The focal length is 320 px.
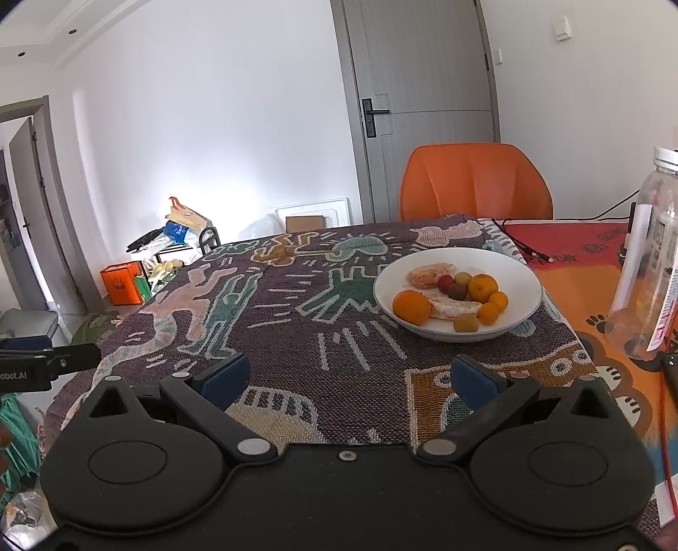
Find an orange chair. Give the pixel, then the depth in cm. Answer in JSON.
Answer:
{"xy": [474, 182], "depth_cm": 88.8}

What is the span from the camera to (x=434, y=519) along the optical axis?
1.48 inches

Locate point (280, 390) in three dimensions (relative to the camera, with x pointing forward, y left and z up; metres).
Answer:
(0.298, 0.068, -0.110)

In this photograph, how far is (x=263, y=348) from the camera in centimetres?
36.4

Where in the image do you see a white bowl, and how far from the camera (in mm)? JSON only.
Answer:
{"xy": [521, 271], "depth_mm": 368}

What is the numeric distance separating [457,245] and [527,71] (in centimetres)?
120.8

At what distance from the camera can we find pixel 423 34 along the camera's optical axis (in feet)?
4.509

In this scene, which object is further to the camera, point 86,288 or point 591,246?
point 86,288

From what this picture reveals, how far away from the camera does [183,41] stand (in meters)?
1.431

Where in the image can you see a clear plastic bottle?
(648, 254)

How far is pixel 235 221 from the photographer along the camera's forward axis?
2.001m

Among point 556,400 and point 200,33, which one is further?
point 200,33

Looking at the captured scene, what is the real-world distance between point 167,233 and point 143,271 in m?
0.497

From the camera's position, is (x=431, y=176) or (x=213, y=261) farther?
(x=431, y=176)

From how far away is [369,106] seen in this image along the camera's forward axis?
161.2cm

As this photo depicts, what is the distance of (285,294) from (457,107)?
166.2 centimetres

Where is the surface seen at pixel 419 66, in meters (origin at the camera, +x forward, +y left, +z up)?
(1.472, -0.406, 1.217)

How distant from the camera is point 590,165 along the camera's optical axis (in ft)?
2.656

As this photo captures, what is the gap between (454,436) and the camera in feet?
0.194

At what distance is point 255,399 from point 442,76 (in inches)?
73.45
